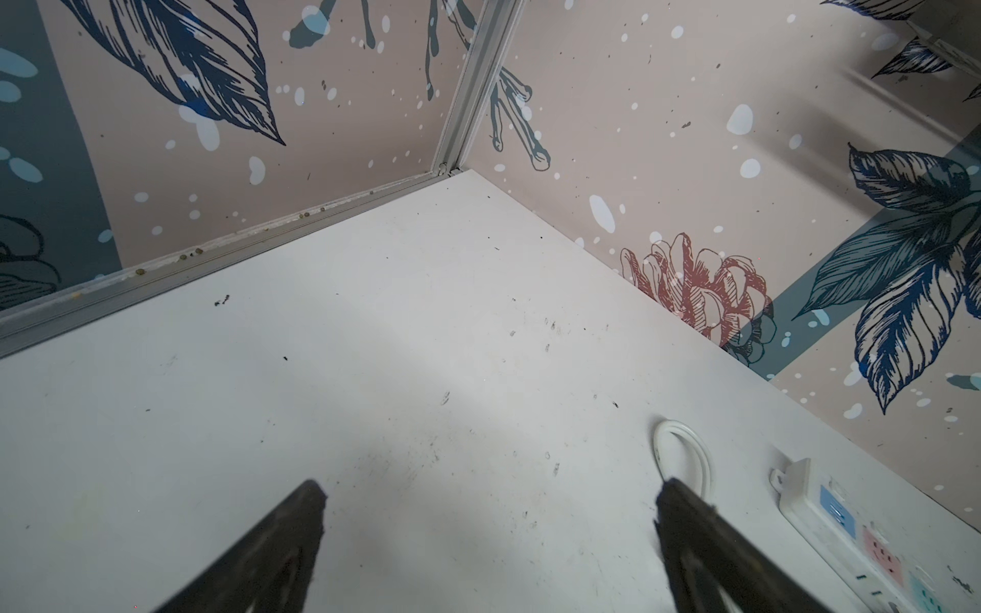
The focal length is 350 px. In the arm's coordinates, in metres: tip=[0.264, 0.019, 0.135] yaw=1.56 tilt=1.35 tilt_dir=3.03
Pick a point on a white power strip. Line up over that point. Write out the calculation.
White power strip: pixel (880, 573)
Going straight down, the gripper lands at: (373, 601)
Offset right in the picture ≈ 0.420 m
Offset up in the picture ≈ 0.040 m
Picture right, in the arm's axes = (cos(yaw), sin(yaw)) = (cos(1.56), sin(1.56)) = (0.011, 1.000)
Picture up, in the arm's axes = (-sin(yaw), cos(yaw)) = (-1.000, 0.011)
Move = offset right × picture right + offset up × picture up = 0.420 × (0.011, 1.000) + 0.040 × (-1.000, 0.011) = (-0.035, 0.420) m
Goal = tip + move = (0.264, 0.019) + (-0.035, 0.420) = (0.229, 0.439) m
Length of the move = √((-0.035)² + 0.420²) = 0.421 m
Lined up before moving (within 0.02 m)? 0.421 ≥ 0.02, so no
